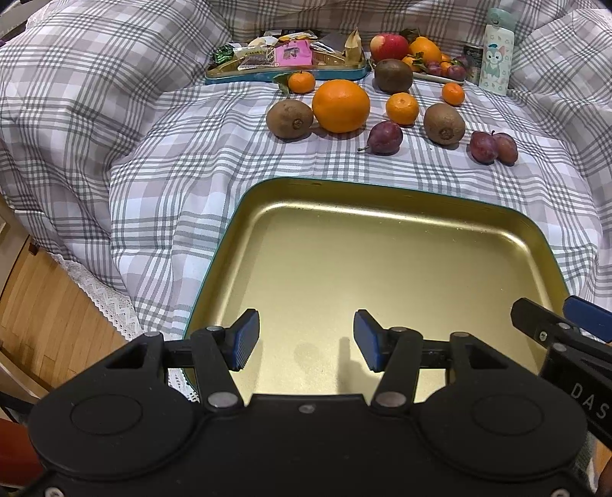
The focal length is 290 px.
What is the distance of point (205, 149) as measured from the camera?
1.107ft

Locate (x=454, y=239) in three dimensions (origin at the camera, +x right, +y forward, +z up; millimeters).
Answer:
(147, 259, 10)

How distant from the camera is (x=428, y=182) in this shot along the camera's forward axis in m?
0.273

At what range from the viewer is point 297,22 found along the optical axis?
0.504 meters

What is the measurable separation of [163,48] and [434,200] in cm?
50.3

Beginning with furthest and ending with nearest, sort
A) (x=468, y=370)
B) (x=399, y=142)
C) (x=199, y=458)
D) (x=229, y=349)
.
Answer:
(x=399, y=142) → (x=229, y=349) → (x=468, y=370) → (x=199, y=458)

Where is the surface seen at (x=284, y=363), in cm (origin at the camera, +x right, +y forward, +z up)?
(-1.8, 20.1, -8.5)

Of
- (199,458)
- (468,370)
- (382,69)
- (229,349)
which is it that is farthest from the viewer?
(382,69)

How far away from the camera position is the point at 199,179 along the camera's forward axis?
0.301m

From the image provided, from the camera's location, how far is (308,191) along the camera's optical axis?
280mm

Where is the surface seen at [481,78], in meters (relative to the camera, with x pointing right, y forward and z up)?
(0.360, 0.433, 0.356)

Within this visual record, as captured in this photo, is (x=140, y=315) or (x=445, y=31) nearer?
(x=140, y=315)

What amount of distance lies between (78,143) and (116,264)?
18.5 cm

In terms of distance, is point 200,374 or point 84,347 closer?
point 200,374

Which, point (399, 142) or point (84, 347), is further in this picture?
point (84, 347)

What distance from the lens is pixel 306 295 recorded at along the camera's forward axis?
0.233 m

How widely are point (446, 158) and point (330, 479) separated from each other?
349 mm

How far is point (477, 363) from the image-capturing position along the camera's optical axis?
0.260 feet

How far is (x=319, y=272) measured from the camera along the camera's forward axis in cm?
24.5

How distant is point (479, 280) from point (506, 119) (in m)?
0.337

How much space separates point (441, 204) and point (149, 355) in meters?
0.274

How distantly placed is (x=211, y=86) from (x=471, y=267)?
50.1 cm

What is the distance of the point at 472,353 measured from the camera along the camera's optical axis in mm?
83
